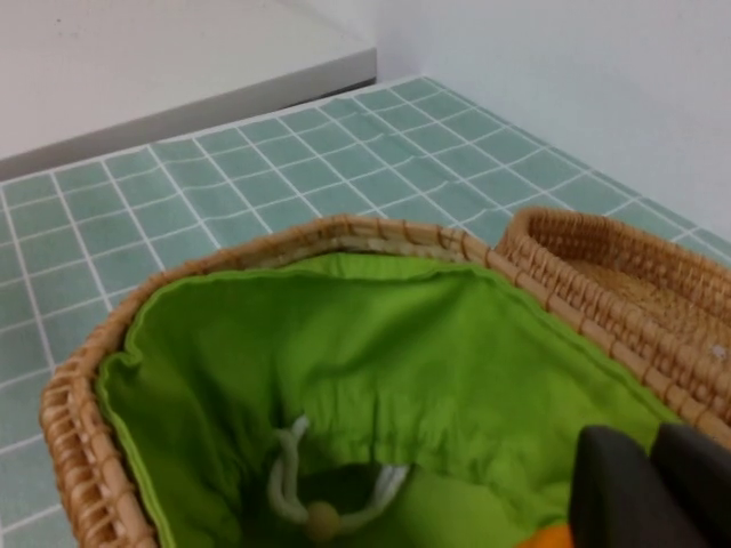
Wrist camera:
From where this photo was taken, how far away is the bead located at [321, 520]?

about 0.270 m

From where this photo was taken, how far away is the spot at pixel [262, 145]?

about 0.535 m

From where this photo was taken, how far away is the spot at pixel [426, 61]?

about 0.673 m

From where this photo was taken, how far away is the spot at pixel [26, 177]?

about 0.505 m

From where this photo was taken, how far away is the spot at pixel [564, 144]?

about 0.541 m

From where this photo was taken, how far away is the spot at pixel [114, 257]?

about 0.419 m

